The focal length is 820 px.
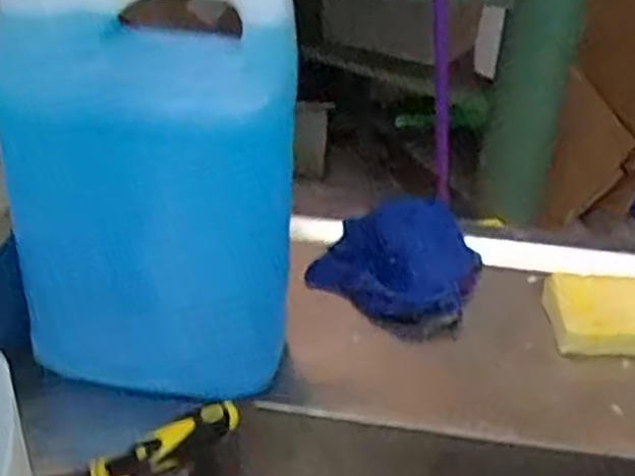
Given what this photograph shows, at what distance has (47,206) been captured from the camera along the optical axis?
0.529 m

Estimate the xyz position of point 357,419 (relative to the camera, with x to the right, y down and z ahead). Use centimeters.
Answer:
(3.0, 13.6, 61.0)

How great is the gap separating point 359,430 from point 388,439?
0.022 m

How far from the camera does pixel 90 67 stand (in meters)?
0.491

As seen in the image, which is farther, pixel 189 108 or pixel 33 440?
pixel 33 440

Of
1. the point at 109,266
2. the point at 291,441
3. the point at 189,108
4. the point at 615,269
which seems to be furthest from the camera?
the point at 615,269

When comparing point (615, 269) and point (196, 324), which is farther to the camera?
point (615, 269)

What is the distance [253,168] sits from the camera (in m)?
0.546

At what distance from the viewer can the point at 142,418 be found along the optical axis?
61.8cm

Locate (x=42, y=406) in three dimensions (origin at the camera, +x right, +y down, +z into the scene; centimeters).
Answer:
(-20.6, 12.6, 59.8)

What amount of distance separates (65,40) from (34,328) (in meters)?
0.213

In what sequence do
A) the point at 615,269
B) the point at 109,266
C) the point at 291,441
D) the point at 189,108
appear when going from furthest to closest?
1. the point at 615,269
2. the point at 291,441
3. the point at 109,266
4. the point at 189,108

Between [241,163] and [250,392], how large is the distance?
0.187 m

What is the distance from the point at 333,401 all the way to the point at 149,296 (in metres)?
0.159

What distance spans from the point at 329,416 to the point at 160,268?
16.8cm

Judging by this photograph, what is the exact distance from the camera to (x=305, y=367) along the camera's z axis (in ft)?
2.115

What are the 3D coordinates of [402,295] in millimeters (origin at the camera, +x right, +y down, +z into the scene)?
(73, 49, 705)

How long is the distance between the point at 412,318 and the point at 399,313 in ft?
0.040

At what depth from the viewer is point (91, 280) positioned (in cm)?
57.2

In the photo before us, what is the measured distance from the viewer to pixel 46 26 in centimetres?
47.7

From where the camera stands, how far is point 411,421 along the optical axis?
611 mm

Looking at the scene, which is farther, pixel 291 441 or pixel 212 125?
pixel 291 441

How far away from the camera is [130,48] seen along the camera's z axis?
48.8 cm
